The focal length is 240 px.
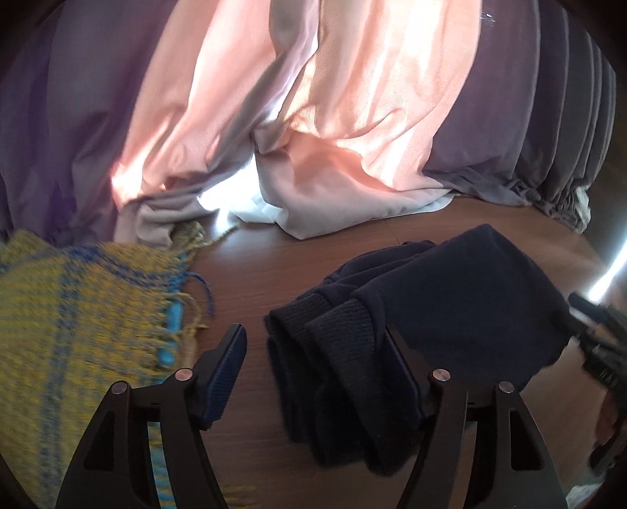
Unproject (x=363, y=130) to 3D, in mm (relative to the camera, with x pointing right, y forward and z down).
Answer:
(70, 292, -184)

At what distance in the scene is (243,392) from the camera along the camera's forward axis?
0.644 feet

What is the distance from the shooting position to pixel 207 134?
0.25 meters

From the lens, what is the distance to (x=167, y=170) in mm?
274

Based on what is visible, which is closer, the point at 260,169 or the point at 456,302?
the point at 456,302

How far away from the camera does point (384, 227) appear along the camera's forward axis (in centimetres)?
37.9

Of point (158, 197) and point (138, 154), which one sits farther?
point (158, 197)

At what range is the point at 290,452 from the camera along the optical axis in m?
0.16

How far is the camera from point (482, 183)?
45.9 cm

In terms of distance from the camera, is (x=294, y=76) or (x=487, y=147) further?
(x=487, y=147)

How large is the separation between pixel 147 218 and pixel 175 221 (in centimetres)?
5.0

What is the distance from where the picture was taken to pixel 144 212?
0.31m

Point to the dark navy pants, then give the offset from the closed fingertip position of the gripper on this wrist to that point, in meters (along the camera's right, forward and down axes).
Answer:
[412,313], offset (0.063, 0.011, -0.003)

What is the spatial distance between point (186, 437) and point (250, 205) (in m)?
0.36

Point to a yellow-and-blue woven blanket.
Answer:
(78,321)

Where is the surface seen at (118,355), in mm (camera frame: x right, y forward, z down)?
(-175, 154, 84)

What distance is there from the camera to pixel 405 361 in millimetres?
84

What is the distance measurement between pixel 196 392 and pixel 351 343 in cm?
7.7

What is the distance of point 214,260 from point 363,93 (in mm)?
302
